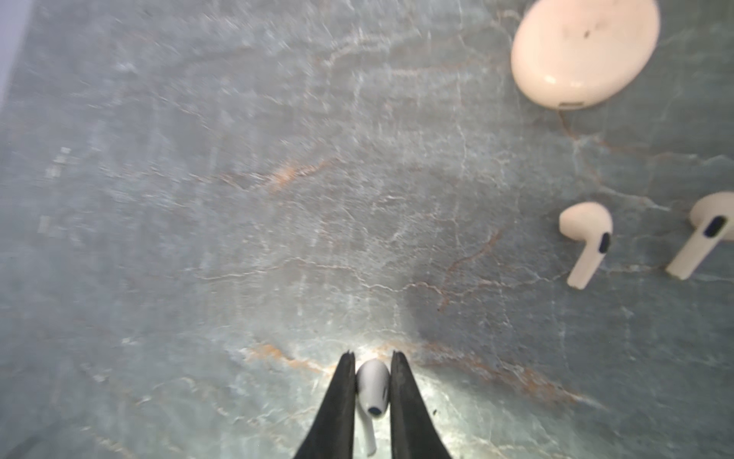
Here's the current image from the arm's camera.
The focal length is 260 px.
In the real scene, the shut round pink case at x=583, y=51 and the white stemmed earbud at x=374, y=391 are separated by 14.2 cm, point to point.
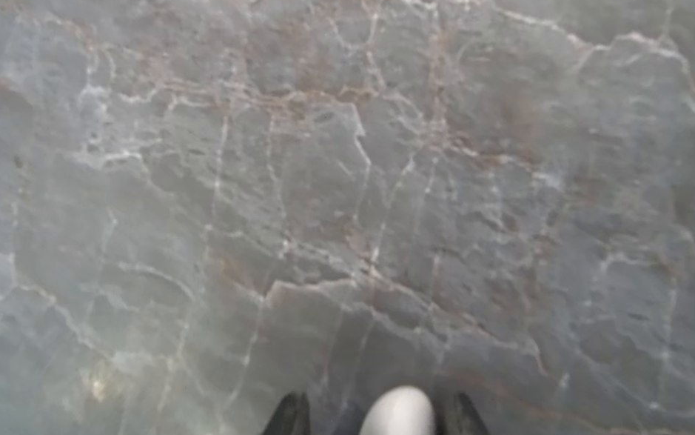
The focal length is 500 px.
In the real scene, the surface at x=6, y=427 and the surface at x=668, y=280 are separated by 14.2 cm, point to point.
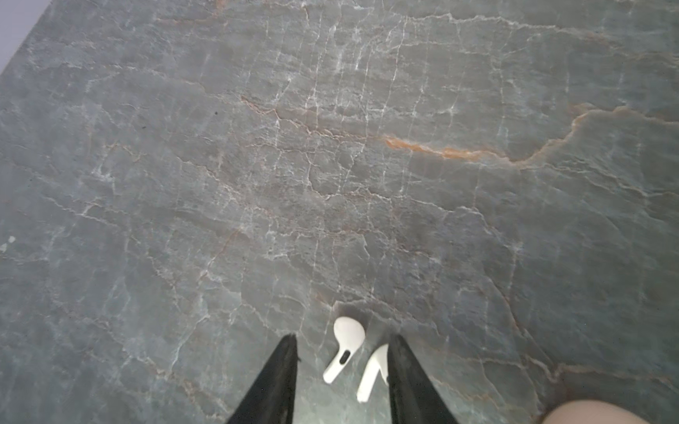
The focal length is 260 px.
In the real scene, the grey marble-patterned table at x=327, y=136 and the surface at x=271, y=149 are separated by 4.0 cm, point to point.
